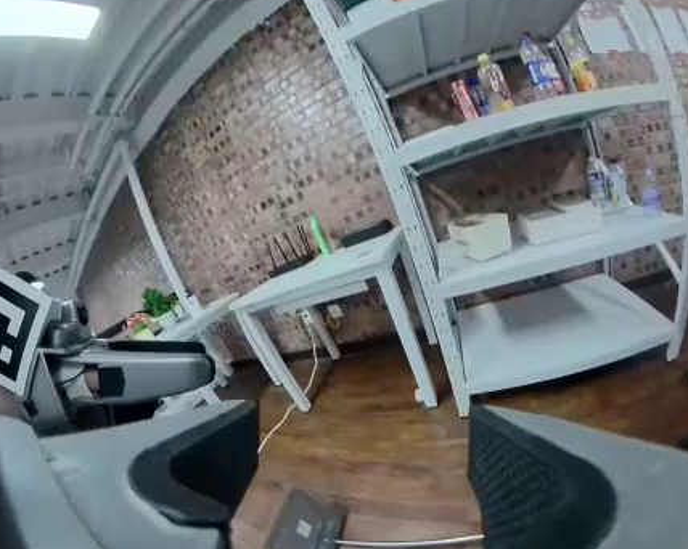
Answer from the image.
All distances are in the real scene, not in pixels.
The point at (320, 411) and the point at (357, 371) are 1 ft apart.
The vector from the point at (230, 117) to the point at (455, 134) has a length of 5 ft.
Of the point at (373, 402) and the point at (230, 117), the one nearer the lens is the point at (373, 402).
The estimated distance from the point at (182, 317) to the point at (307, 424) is 3 ft.
